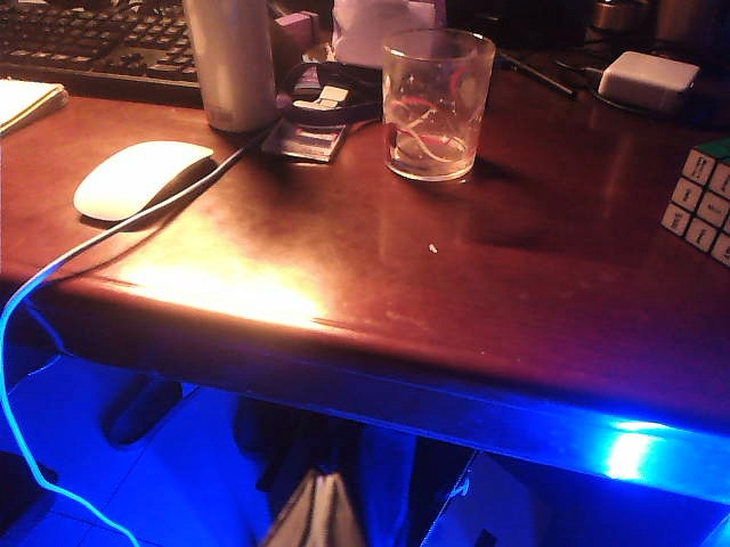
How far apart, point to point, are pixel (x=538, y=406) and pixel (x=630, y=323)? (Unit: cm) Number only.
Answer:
7.4
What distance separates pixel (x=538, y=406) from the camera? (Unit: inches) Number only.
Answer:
10.0
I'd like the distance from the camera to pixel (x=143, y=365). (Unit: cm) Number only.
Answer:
31.5
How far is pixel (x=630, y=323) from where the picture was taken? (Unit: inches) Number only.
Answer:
11.1
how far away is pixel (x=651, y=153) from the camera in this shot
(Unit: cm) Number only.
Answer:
43.5
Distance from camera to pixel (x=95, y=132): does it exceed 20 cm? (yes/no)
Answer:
Yes.
